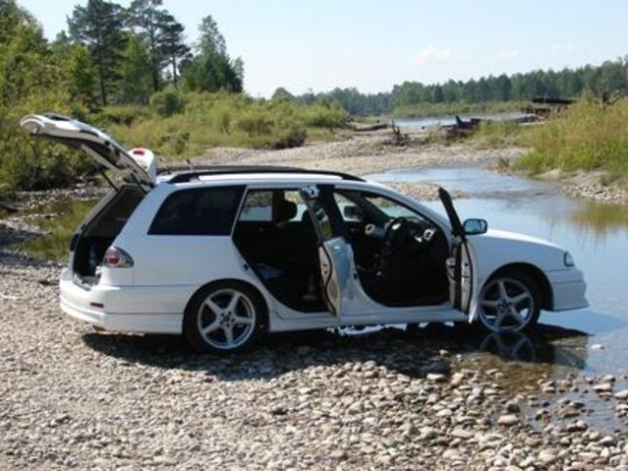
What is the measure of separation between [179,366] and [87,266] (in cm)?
172

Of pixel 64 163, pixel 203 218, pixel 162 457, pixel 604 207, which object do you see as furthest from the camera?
pixel 64 163

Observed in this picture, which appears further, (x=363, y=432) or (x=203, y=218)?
(x=203, y=218)

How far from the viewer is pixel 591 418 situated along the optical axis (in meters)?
6.90

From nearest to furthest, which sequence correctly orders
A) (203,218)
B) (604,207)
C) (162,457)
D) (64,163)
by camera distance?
(162,457) → (203,218) → (604,207) → (64,163)

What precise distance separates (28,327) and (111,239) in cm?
133

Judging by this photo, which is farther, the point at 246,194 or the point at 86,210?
the point at 86,210

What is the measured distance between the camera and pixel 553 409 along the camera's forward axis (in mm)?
7106

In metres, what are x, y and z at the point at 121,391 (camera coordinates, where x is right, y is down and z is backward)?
(-1.55, 1.26, -7.47)

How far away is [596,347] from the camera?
9.05 m

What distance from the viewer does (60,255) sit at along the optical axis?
16.3 metres

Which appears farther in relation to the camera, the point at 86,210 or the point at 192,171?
the point at 86,210

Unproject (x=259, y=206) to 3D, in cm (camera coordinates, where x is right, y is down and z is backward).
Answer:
(-55, -30, -948)

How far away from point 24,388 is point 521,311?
492cm

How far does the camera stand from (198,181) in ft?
29.0

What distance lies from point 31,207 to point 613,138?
18421 mm

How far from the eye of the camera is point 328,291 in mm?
8711

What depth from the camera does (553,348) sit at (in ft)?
29.5

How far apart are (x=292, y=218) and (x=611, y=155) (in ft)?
72.7

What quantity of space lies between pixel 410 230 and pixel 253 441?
3.64 m

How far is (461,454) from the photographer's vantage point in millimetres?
6086

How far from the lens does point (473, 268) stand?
29.0 feet

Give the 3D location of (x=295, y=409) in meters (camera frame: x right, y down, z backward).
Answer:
(-0.14, 1.31, -6.99)
